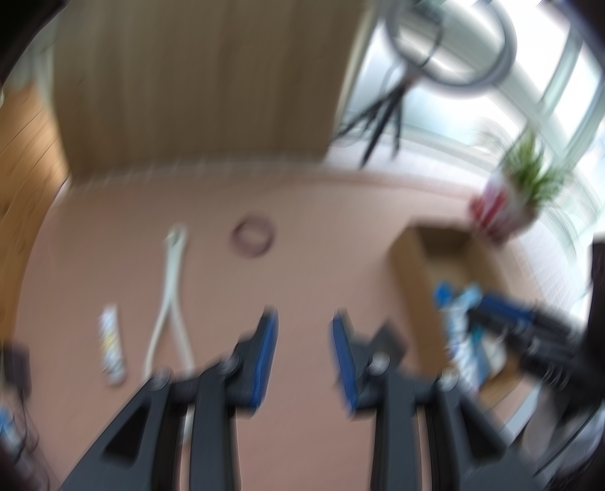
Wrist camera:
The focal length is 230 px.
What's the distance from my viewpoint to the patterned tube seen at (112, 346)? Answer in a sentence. The depth of the patterned tube seen at (112, 346) is 180 mm.
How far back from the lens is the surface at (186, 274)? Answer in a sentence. As far as I can tell, the surface at (186, 274) is 250 mm from the camera.
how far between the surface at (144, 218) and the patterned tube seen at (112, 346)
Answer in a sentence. Going straight from the surface at (144, 218) to the patterned tube seen at (112, 346) covers 180 mm.
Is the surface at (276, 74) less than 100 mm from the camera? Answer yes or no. no
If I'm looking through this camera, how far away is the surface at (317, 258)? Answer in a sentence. The z-distance from the camera to the surface at (317, 258) is 300 mm.
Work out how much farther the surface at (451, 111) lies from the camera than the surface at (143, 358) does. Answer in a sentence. Compared with the surface at (143, 358), the surface at (451, 111) is farther from the lens by 370 mm.
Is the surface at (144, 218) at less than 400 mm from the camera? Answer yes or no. yes
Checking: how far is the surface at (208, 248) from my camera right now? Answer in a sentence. From where the picture was taken, the surface at (208, 248) is about 275 mm away.
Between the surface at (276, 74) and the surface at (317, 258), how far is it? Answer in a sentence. The distance of the surface at (317, 258) from the surface at (276, 74) is about 297 mm.
